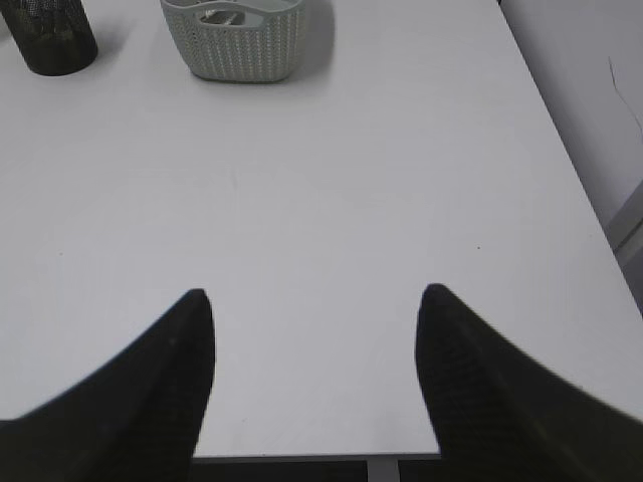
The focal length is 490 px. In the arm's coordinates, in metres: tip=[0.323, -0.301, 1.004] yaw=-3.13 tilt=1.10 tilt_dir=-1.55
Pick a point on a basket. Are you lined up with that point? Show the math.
Basket: at (236, 37)
Where the gripper would land, going straight down: below the image
Gap right in the image: about -0.075 m
Gap up in the image: about 0.381 m
Image right, in the arm's axes = (cos(yaw), sin(yaw)) = (cos(-3.13), sin(-3.13)) = (-1.000, -0.012)
Image up, in the arm's axes = (-sin(yaw), cos(yaw)) = (0.012, -1.000)
Move = gap right * image right + gap up * image up = -0.075 * (-1.000, -0.012) + 0.381 * (0.012, -1.000) = (0.080, -0.380) m
Target = tip + move = (0.323, -0.301) + (0.080, -0.380) = (0.403, -0.681) m
Distance to move = sqrt(0.080^2 + (-0.380)^2) = 0.388 m
Lined up (within 0.02 m)? 0.388 >= 0.02, so no
